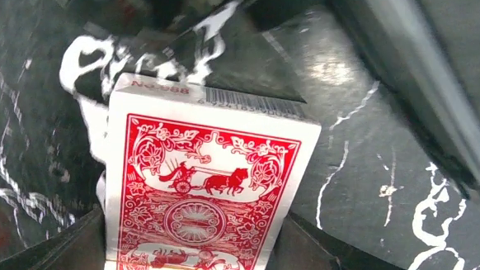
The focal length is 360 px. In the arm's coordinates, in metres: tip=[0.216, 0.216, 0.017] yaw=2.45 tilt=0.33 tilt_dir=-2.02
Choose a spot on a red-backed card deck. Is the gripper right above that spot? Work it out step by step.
Red-backed card deck: pixel (211, 147)
Where the gripper would land: (191, 213)
Gap right in the picture ≈ 0.007 m
Gap up in the picture ≈ 0.041 m
Picture right, in the arm's axes = (cos(yaw), sin(yaw)) = (cos(2.45), sin(2.45)) = (-0.770, 0.638)
Picture up, in the arm's axes = (-sin(yaw), cos(yaw)) = (-0.638, -0.770)
Move = gap right × picture right + gap up × picture up = 0.007 × (-0.770, 0.638) + 0.041 × (-0.638, -0.770) = (-0.032, -0.027) m
New position = tip + move = (0.216, 0.216) + (-0.032, -0.027) = (0.184, 0.189) m
Distance to move = √((-0.032)² + (-0.027)²) = 0.042 m
Lined up (within 0.02 m)? 0.042 ≥ 0.02, so no
